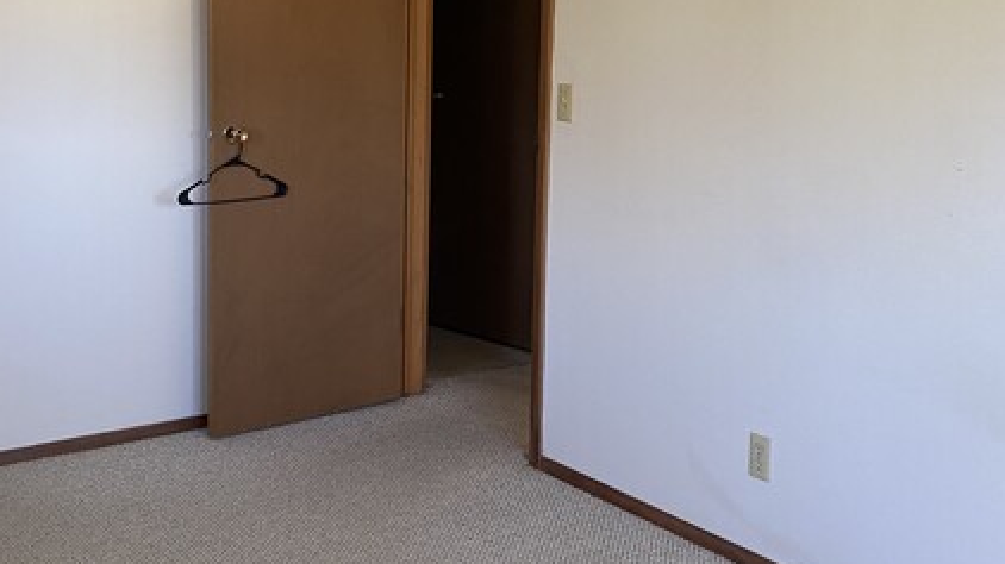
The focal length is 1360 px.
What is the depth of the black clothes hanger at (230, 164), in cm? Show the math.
Edge pixels: (176, 193), (289, 192)
True size: about 34.8 cm
Apparent size = sqrt((289 - 176)^2 + (193 - 192)^2) = 113 px
Depth = focal length * true size / apparent size = 1360 * 34.8 / 113 = 418.8 cm
